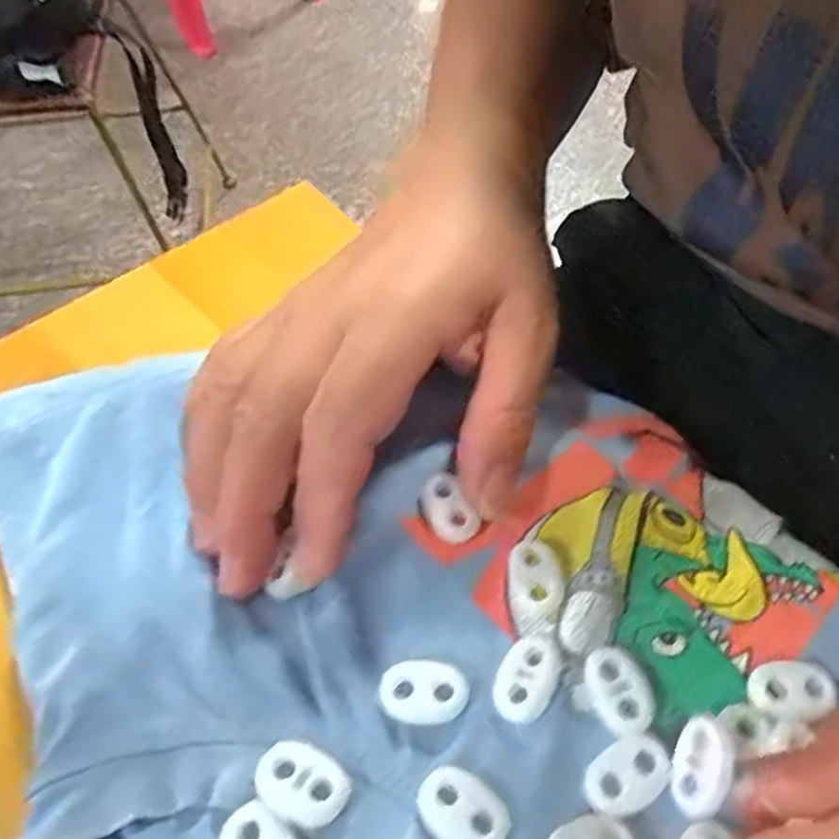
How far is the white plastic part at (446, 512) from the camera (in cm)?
21.4
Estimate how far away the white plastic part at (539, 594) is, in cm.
20.2
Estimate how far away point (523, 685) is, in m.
0.18
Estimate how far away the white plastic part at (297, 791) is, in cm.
17.0
